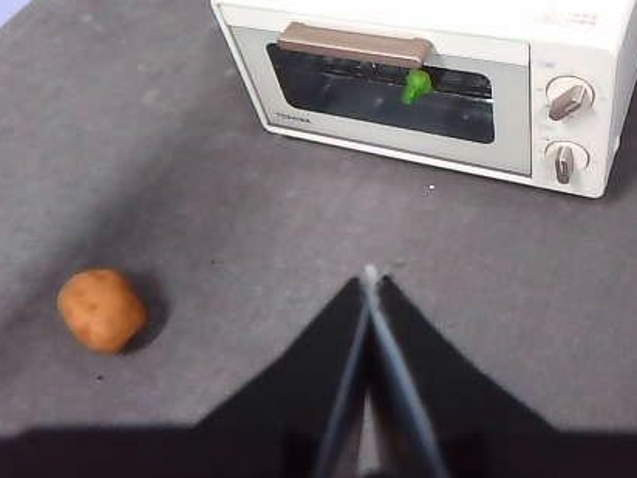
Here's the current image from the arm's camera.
Please compute the straight-line distance between the cap seen at x=413, y=84 and the potato seen at x=102, y=307. I need it in mm. Just the number.
Answer: 337
Hey, how wide's the potato seen at x=102, y=307? I need it in mm. Just the number.
Answer: 83
Camera-to-potato seen at x=102, y=307 range? I need it in mm. Just the number.
Answer: 613
